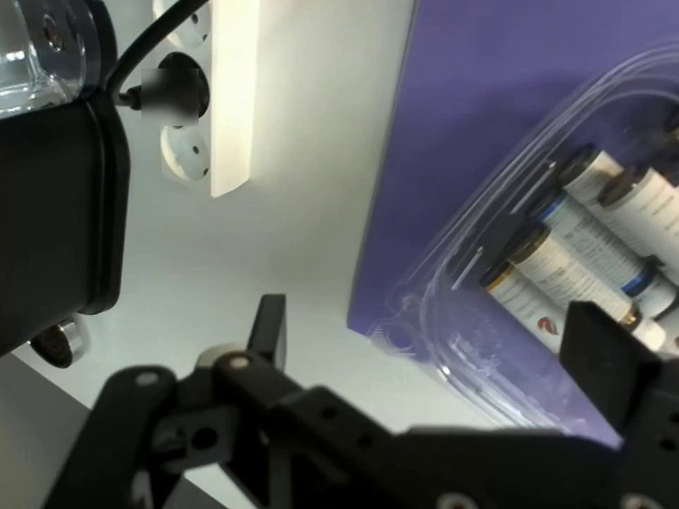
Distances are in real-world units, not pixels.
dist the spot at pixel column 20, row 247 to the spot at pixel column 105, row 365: 0.24m
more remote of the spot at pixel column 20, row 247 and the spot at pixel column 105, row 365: the spot at pixel column 105, row 365
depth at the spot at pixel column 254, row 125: 0.35m
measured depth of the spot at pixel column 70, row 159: 0.39m
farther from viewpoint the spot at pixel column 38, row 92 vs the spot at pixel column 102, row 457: the spot at pixel column 38, row 92
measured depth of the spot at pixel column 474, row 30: 0.26m
